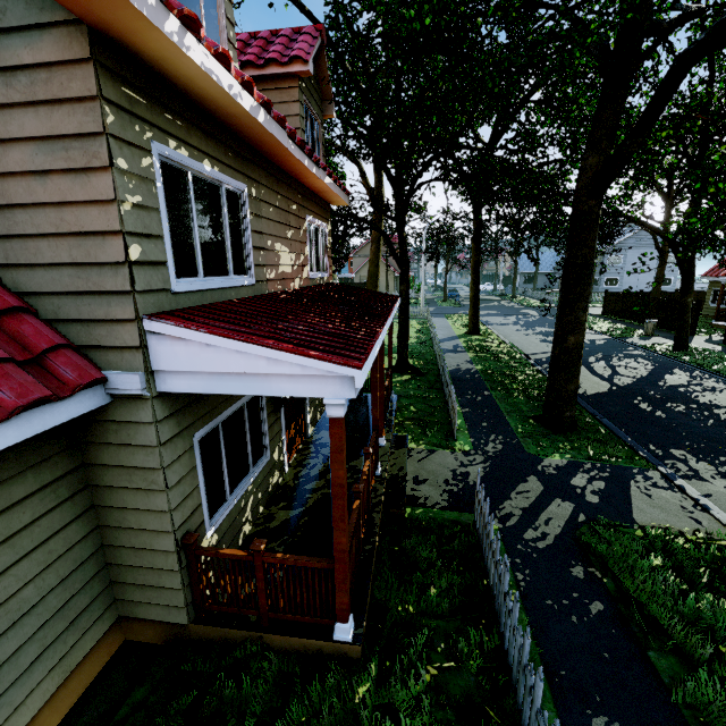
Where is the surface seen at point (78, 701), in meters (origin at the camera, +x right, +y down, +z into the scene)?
(-3.06, 3.65, 3.91)

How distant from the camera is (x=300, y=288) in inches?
303

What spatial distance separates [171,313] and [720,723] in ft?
21.8

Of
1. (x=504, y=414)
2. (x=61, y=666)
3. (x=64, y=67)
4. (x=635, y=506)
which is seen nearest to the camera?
(x=64, y=67)

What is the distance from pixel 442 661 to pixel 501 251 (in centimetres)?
5277

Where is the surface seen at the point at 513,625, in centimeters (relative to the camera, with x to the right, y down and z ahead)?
(159, 277, 383)

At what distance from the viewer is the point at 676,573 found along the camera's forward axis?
540cm

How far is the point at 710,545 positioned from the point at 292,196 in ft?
31.2

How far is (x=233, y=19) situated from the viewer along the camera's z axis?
478 cm

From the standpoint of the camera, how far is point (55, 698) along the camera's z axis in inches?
140

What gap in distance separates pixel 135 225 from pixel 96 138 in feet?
2.19

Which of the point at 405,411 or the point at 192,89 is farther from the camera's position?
the point at 405,411

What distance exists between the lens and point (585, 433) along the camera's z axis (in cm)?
996

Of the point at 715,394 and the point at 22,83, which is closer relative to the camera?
the point at 22,83

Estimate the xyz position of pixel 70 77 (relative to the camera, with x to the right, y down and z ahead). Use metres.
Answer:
(-2.28, -2.23, 2.83)

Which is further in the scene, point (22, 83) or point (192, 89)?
point (192, 89)

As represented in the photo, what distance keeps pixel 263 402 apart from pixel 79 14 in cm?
470

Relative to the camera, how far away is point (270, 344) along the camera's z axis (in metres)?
3.21

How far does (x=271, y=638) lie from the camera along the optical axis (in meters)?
4.06

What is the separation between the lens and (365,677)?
3760mm

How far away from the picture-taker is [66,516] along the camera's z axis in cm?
360

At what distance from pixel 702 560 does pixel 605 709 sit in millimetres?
3457

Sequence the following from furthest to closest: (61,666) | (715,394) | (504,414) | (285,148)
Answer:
(715,394), (504,414), (285,148), (61,666)
